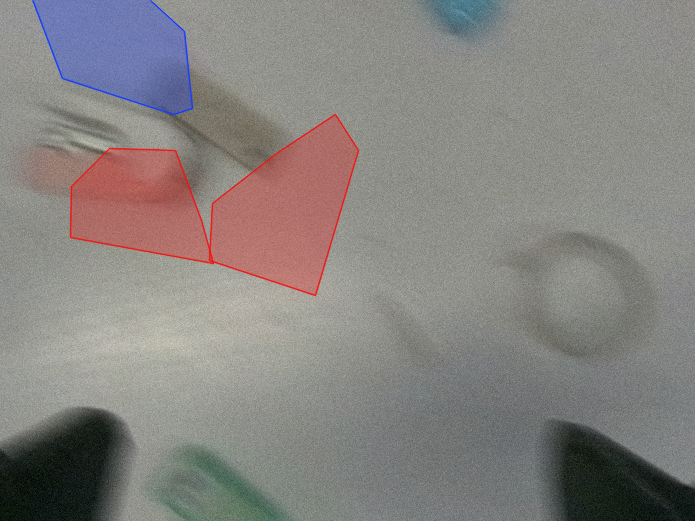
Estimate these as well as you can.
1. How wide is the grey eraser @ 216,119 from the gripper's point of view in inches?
0.9 inches.
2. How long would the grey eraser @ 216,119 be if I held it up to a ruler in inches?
2.2 inches.
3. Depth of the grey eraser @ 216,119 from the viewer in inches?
13.0 inches.
